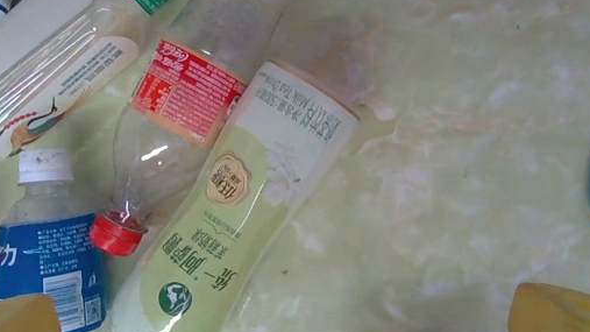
**Question:** If you were moving the red-labelled bottle at (x=190, y=93) instead, would you move it left or right, as the camera sees it, to put it dead centre?
**Answer:** right

**Question:** Cropping slivers off the image's upper edge, which object is lost sooner, the red-labelled bottle at (x=190, y=93) or the green-labelled bottle at (x=236, y=251)?
**Answer:** the red-labelled bottle

**Question:** If the red-labelled bottle at (x=190, y=93) were dragged vertically to the bottom of the photo, would the bottom-right quarter contain it?
**Answer:** no

